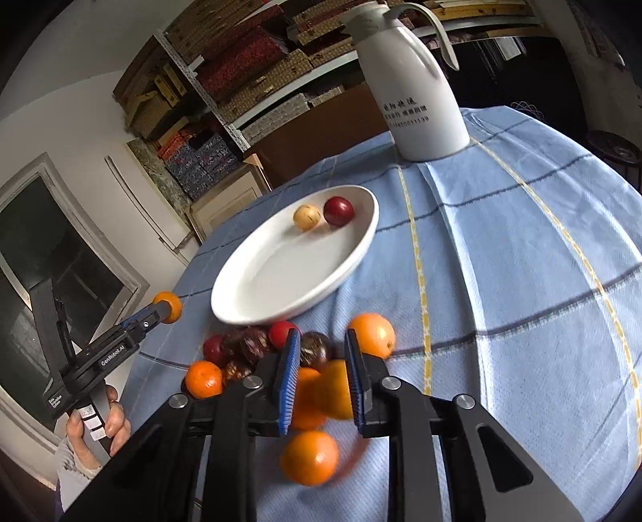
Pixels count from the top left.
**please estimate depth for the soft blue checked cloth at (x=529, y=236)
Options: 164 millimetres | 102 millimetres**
164 millimetres

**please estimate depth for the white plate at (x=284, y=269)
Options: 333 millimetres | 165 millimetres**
333 millimetres

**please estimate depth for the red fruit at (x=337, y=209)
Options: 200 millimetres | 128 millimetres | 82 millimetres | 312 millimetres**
312 millimetres

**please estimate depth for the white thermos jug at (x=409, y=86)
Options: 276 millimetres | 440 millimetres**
276 millimetres

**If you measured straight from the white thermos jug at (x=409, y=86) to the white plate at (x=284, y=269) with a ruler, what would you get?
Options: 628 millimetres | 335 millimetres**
335 millimetres

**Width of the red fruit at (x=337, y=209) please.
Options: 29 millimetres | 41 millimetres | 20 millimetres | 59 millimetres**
41 millimetres

